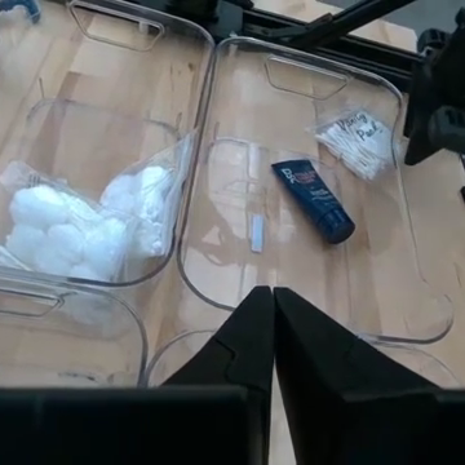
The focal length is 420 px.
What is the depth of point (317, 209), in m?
0.387
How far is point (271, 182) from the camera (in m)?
0.419
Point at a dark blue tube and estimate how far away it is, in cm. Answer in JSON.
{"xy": [313, 199], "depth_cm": 39.3}
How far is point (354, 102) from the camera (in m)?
0.531
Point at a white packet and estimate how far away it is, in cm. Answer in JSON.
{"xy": [79, 233], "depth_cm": 26.2}
